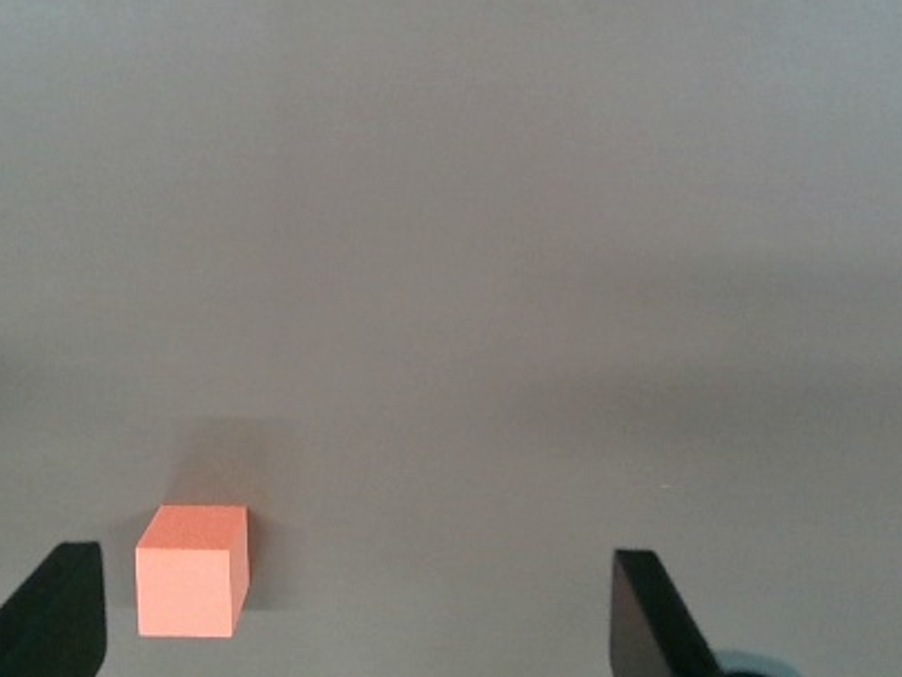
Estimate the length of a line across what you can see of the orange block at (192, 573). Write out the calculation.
Physical span ≈ 8.2 cm
Opposite edges: (192, 506), (192, 635)
Apparent span = 635 − 506 = 129 px
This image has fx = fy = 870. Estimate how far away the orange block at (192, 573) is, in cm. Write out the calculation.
Distance from the camera = focal length × physical span ÷ apparent span = 870 × 8.2 ÷ 129 = 55.3 cm
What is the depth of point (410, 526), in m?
0.60
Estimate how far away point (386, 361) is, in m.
0.58
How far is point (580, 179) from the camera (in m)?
0.56
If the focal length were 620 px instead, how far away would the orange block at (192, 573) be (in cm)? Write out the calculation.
Distance from the camera = focal length × physical span ÷ apparent span = 620 × 8.2 ÷ 129 = 39.4 cm
